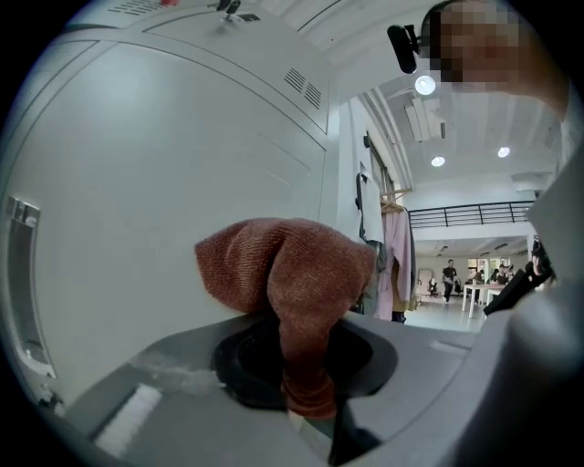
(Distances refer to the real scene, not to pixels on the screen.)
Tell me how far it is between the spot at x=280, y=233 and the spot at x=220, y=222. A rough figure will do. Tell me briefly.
Best guess: 4cm.
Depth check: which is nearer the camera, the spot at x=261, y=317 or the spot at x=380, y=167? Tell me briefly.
The spot at x=261, y=317.
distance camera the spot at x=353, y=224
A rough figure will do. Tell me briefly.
63cm from the camera.
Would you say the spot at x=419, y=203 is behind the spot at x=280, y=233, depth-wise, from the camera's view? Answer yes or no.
yes
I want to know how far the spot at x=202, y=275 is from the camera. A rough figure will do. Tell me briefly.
7cm.
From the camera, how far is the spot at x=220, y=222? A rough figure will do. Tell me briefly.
Somewhere near 8cm.
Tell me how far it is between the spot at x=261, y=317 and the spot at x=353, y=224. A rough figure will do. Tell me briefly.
Looks like 64cm.
